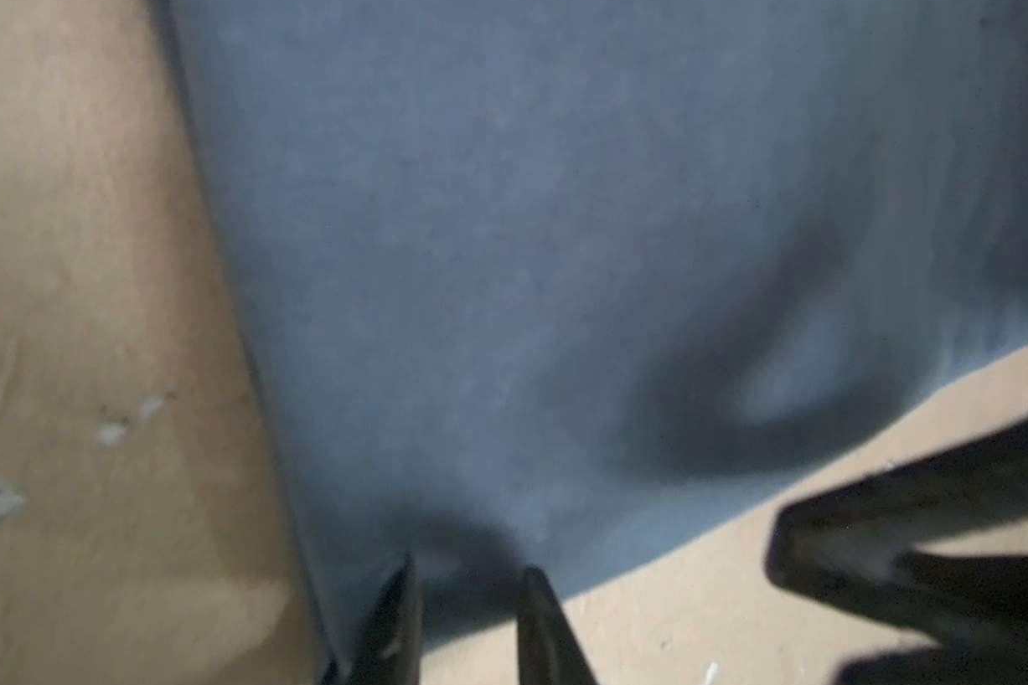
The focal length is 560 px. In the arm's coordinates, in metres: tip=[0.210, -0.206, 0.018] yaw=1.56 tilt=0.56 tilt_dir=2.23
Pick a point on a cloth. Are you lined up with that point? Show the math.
Cloth: pixel (625, 64)
Going straight down, the gripper lands at: (453, 583)
Gap right in the image ≈ 0.025 m
Gap up in the image ≈ 0.082 m
Image right, in the arm's axes = (cos(yaw), sin(yaw)) = (cos(1.56), sin(1.56)) = (0.011, 1.000)
Image up, in the arm's axes = (-sin(yaw), cos(yaw)) = (-1.000, 0.011)
Move = gap right × image right + gap up × image up = 0.025 × (0.011, 1.000) + 0.082 × (-1.000, 0.011) = (-0.082, 0.026) m
Target = tip + move = (0.210, -0.206) + (-0.082, 0.026) = (0.128, -0.180) m
Length of the move = √((-0.082)² + 0.026²) = 0.086 m
Lined up (within 0.02 m)? 0.086 ≥ 0.02, so no
